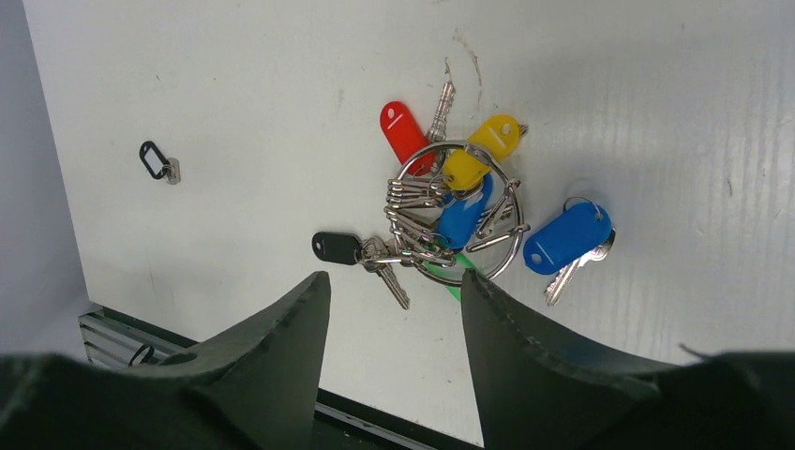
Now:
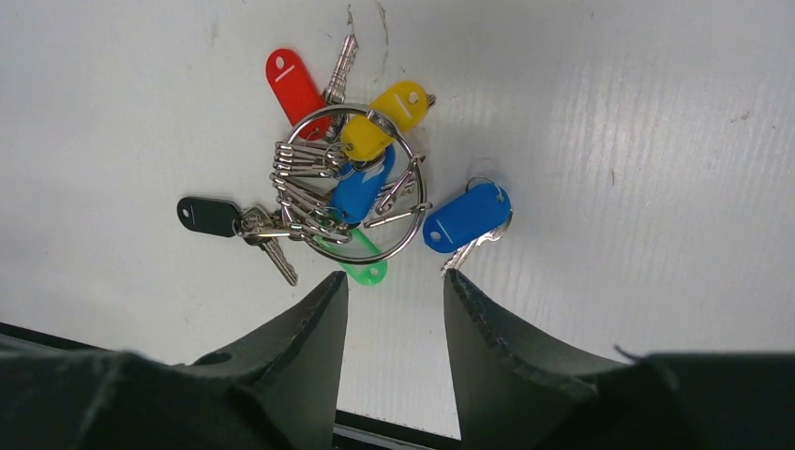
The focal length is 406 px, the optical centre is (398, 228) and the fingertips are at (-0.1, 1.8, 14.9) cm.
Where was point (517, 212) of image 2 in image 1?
[619, 230]
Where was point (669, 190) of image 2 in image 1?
out of view
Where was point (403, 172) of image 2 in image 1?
[500, 198]
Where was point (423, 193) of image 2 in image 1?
[520, 216]
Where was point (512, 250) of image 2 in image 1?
[619, 270]
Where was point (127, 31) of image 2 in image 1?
[279, 105]
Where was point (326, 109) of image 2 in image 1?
[429, 147]
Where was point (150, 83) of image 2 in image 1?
[294, 142]
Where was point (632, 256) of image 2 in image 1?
[768, 274]
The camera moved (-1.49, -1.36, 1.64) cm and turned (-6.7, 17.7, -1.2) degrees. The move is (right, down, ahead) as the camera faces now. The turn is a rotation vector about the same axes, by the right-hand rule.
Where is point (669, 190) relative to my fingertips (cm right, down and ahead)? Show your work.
In image 1: out of view, so can't triangulate
Depth ≈ 17.5 cm
Right of the camera ≈ 11.9 cm
Down from the camera ≈ -1.6 cm
From the fingertips = (right, down, depth) − fingertips = (11.9, -1.6, 17.5) − (-0.1, 1.8, 14.9) = (12.0, -3.4, 2.6) cm
Between the fingers? no
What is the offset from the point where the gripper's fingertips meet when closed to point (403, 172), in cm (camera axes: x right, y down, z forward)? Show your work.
In image 1: (500, 198)
Lens distortion: small
Without the rotation = (500, 198) rotated by (6.7, -17.7, 1.2) degrees = (374, 152)
Parallax in x = 374 − 403 = -29 px
Pixels from centre = 374 − 398 = -24 px
Depth = (focal length × move right − pixels from centre × move ahead) / parallax = (406 × (-1.49) − (-24) × 1.64) / (-29) = (-604.94 − (-39.36)) / (-29) = -565.58 / (-29) = 19.5 cm
Right of the camera = (x − centre x) × depth / focal length = (403 − 398) × 19.5 / 406 = 0.2 cm
Down from the camera = (y − centre y) × depth / focal length = (172 − 228) × 19.5 / 406 = -2.7 cm
From the fingertips = (right, down, depth) − fingertips = (0.2, -2.7, 19.5) − (-0.1, 1.8, 14.9) = (0.3, -4.5, 4.6) cm
Between the fingers? no
